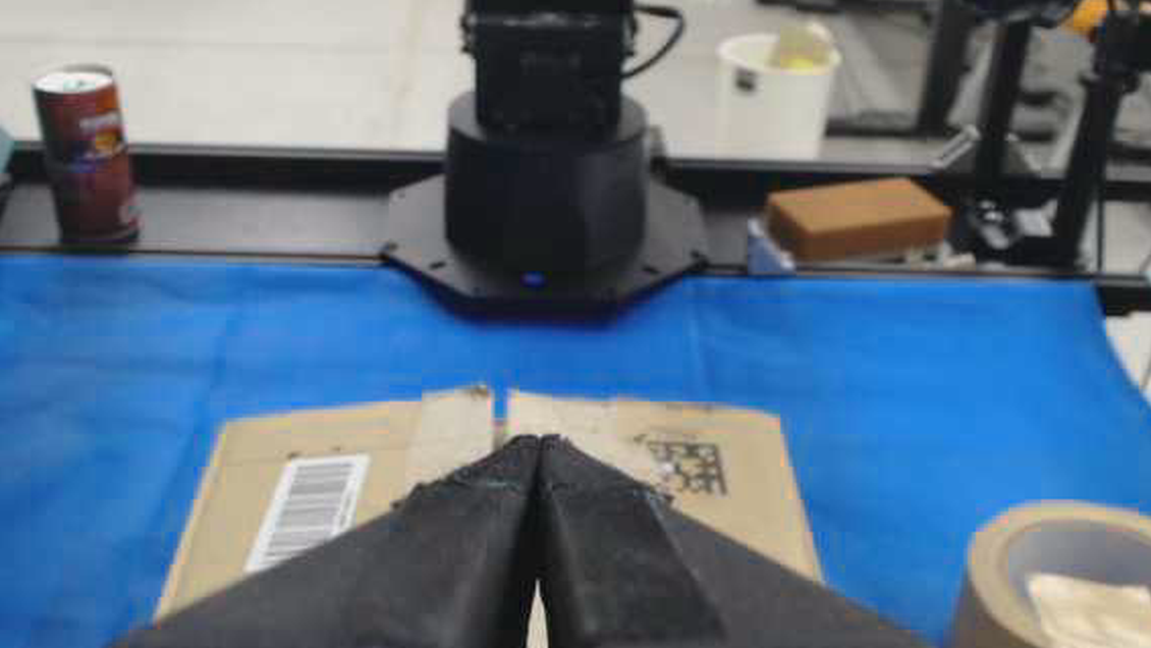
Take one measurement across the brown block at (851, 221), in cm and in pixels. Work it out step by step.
Physical span ≈ 11.9 cm
Edge pixels: (771, 229), (950, 212)
Span in pixels = √((950 - 771)² + (229 - 212)²) = 180 px
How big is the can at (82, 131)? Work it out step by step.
Physical span ≈ 12.2 cm
Edge pixels: (71, 67), (104, 249)
Span in pixels = √((104 - 71)² + (249 - 67)²) = 185 px
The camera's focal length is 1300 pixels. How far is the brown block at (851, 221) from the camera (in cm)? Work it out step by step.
Depth = focal length · physical span / span in pixels = 1300 · 11.9 / 180 = 85.9 cm
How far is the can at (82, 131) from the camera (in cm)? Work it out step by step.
Depth = focal length · physical span / span in pixels = 1300 · 12.2 / 185 = 85.7 cm
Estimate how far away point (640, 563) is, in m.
0.10
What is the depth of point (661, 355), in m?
0.73
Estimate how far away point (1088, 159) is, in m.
0.83
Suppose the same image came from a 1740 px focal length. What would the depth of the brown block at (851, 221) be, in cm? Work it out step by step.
Depth = focal length · physical span / span in pixels = 1740 · 11.9 / 180 = 115.0 cm
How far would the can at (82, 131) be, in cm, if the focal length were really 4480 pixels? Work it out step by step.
Depth = focal length · physical span / span in pixels = 4480 · 12.2 / 185 = 295.4 cm
